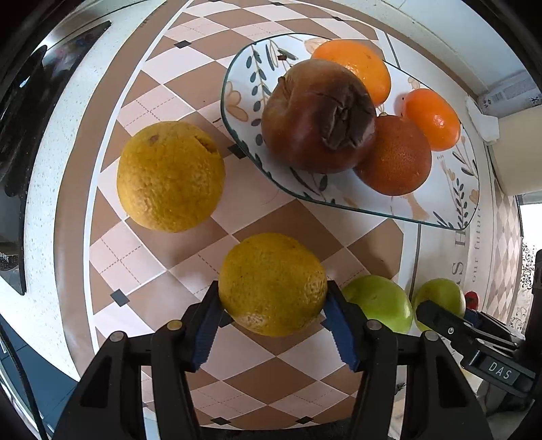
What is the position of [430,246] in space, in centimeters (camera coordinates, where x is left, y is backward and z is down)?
(-15.8, -16.5, 1.6)

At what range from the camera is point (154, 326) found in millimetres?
127

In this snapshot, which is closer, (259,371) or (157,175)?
(157,175)

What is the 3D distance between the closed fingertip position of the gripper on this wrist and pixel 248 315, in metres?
0.042

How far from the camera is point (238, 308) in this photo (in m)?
0.092

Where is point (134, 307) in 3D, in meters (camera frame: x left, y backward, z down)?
(0.105, -0.125, 0.059)

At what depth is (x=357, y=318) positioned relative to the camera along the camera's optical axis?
3.03 inches

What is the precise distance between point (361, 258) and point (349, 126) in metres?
0.106

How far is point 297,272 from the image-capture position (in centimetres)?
9.2

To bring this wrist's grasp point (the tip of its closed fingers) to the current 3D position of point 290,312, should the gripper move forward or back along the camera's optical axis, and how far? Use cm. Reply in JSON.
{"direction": "back", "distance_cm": 4.2}

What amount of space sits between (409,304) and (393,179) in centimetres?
8.6

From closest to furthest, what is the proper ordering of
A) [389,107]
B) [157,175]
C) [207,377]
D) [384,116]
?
[157,175]
[384,116]
[207,377]
[389,107]

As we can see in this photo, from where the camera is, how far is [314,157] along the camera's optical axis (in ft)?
0.293

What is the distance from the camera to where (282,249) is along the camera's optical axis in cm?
9.8

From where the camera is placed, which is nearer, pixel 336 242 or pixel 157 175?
pixel 157 175

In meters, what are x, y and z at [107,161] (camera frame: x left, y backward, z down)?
(0.134, -0.123, -0.055)

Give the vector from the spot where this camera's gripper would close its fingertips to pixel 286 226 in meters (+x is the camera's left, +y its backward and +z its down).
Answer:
(-0.010, -0.013, -0.037)

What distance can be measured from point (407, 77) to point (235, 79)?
0.176m

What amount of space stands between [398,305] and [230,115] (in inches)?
6.18

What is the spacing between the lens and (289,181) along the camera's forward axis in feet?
0.388

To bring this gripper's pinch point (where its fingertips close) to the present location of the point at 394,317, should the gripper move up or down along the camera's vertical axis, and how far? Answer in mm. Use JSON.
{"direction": "down", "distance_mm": 19}

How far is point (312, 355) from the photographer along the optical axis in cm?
14.5

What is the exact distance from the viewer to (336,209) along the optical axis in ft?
0.488

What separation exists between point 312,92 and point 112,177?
15.2cm

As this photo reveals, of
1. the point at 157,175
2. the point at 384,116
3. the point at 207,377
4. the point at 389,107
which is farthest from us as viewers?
the point at 389,107

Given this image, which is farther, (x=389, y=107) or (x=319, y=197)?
(x=389, y=107)

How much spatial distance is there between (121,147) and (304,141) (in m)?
0.144
